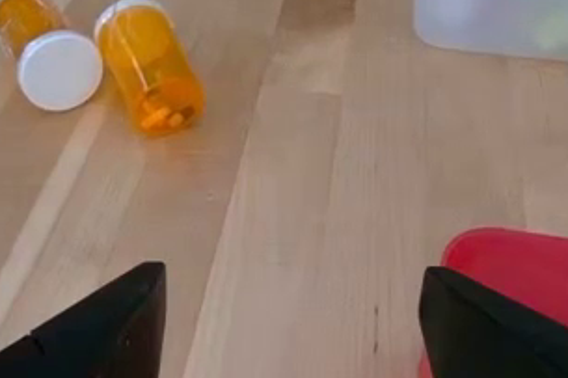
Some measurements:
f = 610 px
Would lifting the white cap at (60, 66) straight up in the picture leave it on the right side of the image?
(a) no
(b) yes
a
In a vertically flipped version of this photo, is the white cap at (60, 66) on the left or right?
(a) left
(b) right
a
